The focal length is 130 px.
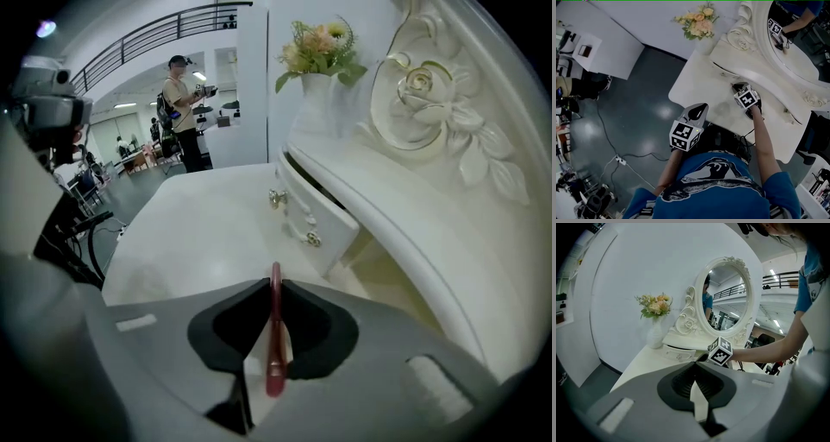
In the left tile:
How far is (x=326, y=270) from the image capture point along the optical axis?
108 mm

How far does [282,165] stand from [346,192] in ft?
0.289

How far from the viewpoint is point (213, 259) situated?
0.134m

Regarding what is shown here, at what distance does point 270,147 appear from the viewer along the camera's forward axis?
3.828 feet

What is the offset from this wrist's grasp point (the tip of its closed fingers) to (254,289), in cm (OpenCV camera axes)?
(-0.9, 0.0, -1.9)

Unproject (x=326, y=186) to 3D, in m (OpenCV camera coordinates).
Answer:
(0.036, -0.022, 0.089)

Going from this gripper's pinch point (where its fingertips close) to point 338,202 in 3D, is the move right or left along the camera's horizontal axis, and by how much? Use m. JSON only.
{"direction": "right", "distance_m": 0.049}

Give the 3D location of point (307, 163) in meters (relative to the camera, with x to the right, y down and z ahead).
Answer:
(0.028, -0.047, 0.109)

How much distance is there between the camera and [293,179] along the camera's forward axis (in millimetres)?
116

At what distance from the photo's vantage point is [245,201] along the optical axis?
209 millimetres

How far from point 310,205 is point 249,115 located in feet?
4.239

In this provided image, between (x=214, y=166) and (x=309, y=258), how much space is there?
1.442 m

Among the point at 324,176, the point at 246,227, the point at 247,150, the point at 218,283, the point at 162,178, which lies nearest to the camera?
the point at 324,176

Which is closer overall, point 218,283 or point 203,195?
point 218,283

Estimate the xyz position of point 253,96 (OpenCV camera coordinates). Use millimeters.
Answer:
(-193, -1036, 872)

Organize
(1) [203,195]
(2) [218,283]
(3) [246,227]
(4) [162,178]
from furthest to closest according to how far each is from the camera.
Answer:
(4) [162,178] > (1) [203,195] > (3) [246,227] > (2) [218,283]

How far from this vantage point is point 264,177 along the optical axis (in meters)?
0.270

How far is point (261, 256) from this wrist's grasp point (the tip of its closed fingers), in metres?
0.035

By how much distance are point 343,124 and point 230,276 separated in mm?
313

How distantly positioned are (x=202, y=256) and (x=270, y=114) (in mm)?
1231

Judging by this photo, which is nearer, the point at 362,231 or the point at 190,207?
the point at 362,231

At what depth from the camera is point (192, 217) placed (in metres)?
0.180

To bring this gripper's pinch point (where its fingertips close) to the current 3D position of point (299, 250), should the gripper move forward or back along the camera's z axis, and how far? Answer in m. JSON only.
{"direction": "forward", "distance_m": 0.036}

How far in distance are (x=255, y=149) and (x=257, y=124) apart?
23.6 centimetres

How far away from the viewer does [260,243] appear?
0.497ft

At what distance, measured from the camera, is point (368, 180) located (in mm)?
82

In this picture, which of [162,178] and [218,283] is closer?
[218,283]
